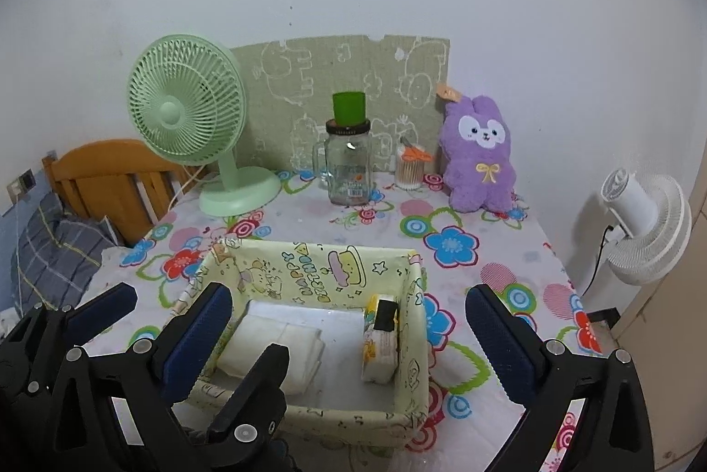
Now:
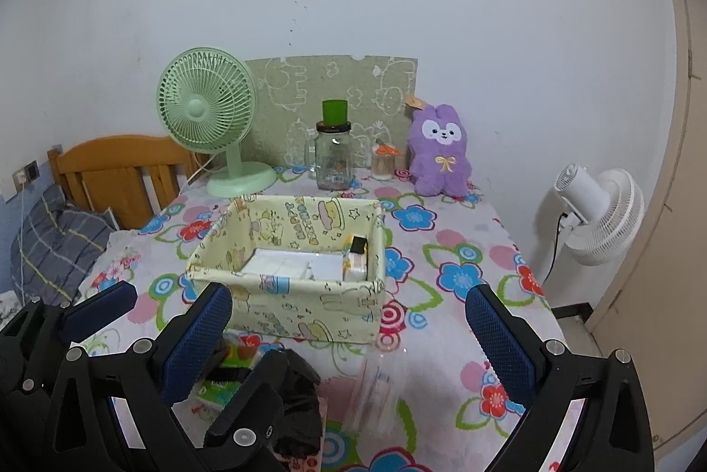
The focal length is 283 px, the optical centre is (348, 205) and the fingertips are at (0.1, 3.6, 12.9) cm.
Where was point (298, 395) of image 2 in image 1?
out of view
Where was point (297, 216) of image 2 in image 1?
[299, 269]
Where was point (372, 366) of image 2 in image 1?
[400, 471]
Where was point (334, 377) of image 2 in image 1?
out of view
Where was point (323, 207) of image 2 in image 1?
[335, 259]
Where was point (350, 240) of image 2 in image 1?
[374, 306]
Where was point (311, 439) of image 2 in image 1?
out of view
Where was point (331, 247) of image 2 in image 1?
[348, 305]
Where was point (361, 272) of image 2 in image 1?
[391, 362]
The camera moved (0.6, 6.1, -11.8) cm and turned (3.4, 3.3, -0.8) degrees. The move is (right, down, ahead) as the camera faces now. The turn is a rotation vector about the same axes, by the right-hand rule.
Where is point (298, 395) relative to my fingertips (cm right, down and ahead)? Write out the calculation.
Same point in image 1: out of view, so can't triangulate
Depth by eye: about 19.5 cm
Right of the camera: about -4.2 cm
Down from the camera: about 15.8 cm
Offset = (right, down, depth) - fingertips = (-4.2, 15.8, 19.5) - (0.1, 3.6, 12.9) = (-4.3, 12.2, 6.6) cm
Is that point where the fingertips would close? no
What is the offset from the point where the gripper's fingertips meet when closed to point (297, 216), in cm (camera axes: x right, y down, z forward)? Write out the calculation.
Same point in image 1: (299, 269)
Lens distortion: small
Corrected for the turn = (299, 269) rotated by (-3.4, -3.3, 0.8) degrees = (280, 287)
Shift in y = 287 - 216 = 71 px
Pixels from centre = 287 - 205 = 82 px
Depth = (focal length * move down - pixels from centre * move ahead) / shift = (283 * 6.1 - 82 * (-11.8)) / 71 = (1726.3 - (-967.6)) / 71 = 2693.9 / 71 = 37.9 cm
Right of the camera = (x - centre x) * depth / focal length = (297 - 348) * 37.9 / 283 = -6.8 cm
Down from the camera = (y - centre y) * depth / focal length = (216 - 205) * 37.9 / 283 = 1.5 cm
Offset = (right, down, depth) - fingertips = (-6.8, 1.5, 37.9) - (0.1, 3.6, 12.9) = (-6.9, -2.1, 25.0) cm
Is that point where the fingertips would close? no
